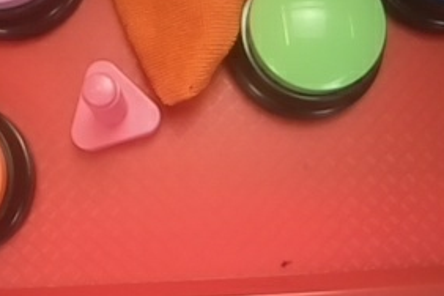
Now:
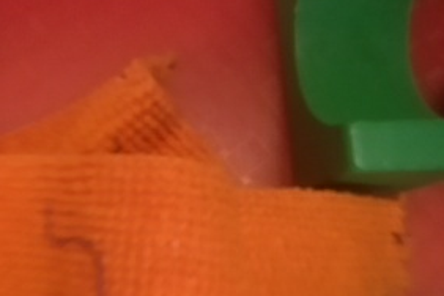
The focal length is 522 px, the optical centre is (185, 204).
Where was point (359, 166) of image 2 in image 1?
out of view
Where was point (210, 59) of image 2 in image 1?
out of view
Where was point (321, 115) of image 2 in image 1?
out of view
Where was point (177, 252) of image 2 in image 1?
out of view
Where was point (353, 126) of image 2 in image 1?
out of view
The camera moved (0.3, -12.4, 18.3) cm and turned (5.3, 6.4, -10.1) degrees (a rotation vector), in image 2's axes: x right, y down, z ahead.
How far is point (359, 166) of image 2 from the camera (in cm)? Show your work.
In image 1: out of view, so can't triangulate
Depth ≈ 9.7 cm
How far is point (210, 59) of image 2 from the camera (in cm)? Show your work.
In image 1: out of view, so can't triangulate
Depth ≈ 13.1 cm
